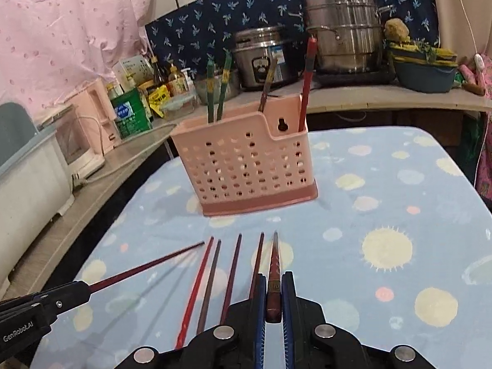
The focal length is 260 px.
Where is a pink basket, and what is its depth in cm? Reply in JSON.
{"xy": [244, 165], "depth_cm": 35.1}
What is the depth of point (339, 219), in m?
0.336
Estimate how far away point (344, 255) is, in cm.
28.7
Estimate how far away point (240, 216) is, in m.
0.384
